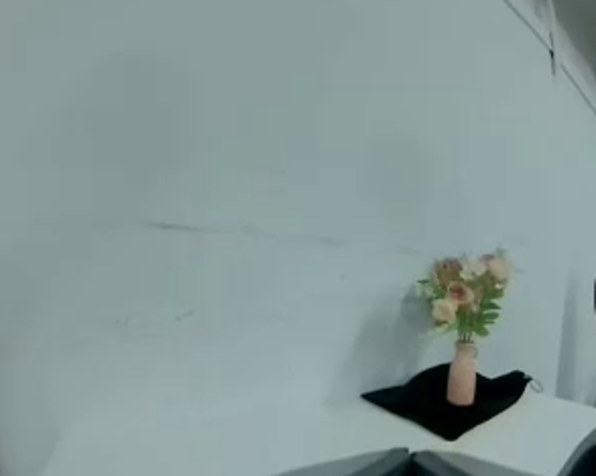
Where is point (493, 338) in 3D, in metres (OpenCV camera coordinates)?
(0.565, 0.293, 0.744)

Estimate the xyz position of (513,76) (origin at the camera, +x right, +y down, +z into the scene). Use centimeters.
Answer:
(71.3, -63.7, 89.5)

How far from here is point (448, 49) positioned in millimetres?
764

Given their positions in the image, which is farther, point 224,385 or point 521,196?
point 521,196

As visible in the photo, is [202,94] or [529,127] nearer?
[202,94]

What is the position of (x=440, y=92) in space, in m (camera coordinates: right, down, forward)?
(0.341, -0.400, 0.732)

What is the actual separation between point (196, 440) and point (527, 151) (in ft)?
4.058

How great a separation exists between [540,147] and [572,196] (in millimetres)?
377

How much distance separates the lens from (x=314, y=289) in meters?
0.564

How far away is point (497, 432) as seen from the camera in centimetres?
36.1

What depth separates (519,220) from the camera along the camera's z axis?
834mm

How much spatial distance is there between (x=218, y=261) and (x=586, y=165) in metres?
1.761

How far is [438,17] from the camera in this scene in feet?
2.504

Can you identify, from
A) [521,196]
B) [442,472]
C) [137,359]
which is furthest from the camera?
[521,196]

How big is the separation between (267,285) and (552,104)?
1398 millimetres

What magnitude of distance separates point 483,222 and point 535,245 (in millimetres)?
343

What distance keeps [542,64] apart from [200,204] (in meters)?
1.461

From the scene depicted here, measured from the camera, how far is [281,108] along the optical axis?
576 millimetres

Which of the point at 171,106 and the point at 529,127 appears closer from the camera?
the point at 171,106

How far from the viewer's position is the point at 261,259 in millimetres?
538

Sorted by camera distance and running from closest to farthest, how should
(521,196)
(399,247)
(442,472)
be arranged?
1. (442,472)
2. (399,247)
3. (521,196)

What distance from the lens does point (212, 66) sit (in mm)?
538

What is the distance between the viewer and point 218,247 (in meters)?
0.517
